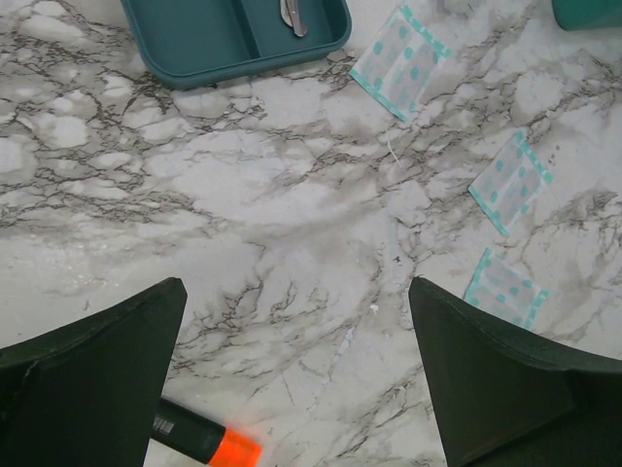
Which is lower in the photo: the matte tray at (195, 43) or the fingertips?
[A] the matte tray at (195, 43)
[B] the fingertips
[B] the fingertips
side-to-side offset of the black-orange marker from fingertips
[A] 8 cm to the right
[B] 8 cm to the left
[B] 8 cm to the left
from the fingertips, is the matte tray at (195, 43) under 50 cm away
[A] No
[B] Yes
[B] Yes
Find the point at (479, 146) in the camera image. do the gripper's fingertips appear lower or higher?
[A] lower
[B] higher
[A] lower
